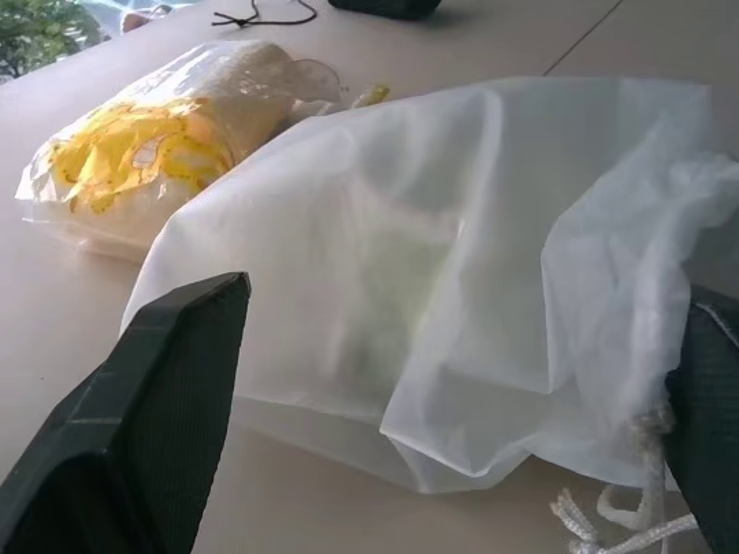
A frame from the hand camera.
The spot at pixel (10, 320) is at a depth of 10.4 inches.
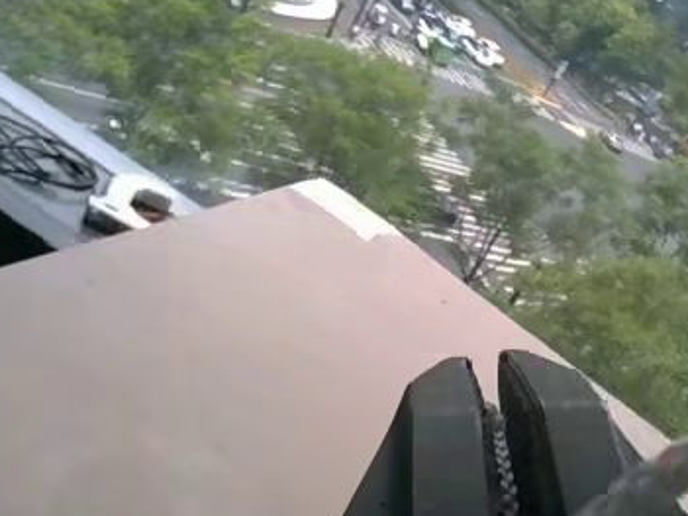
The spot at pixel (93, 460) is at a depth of 12.1 inches.
